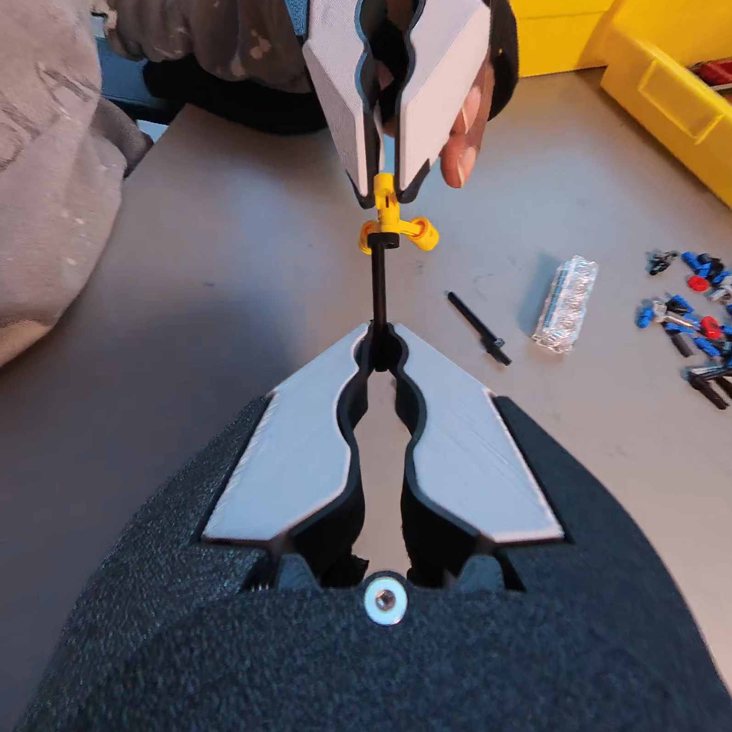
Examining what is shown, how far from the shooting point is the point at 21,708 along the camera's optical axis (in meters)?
0.145

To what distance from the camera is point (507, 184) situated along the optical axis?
0.955ft

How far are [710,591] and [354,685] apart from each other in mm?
220

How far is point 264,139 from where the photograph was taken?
0.971 feet

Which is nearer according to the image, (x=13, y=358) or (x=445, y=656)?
(x=445, y=656)

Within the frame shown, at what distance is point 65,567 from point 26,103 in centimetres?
21.5

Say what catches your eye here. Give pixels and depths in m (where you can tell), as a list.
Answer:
- thin black axle (379,291): 0.134 m
- small clear bag (564,305)
- yellow connector assembly (388,217): 0.127 m

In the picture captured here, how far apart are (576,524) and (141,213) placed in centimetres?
29.6

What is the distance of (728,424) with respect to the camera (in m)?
0.207

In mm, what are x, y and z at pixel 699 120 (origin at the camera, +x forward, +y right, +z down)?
(280, 267, -195)

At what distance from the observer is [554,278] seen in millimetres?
241

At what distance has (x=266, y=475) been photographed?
0.076m

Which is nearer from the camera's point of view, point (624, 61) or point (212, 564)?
point (212, 564)

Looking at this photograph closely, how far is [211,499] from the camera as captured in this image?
7.2 cm

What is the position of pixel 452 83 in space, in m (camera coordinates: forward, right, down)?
(0.116, 0.028, -0.090)

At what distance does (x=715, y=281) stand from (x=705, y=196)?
0.102 m

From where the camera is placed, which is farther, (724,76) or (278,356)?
(724,76)

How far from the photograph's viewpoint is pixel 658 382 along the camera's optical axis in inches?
8.55
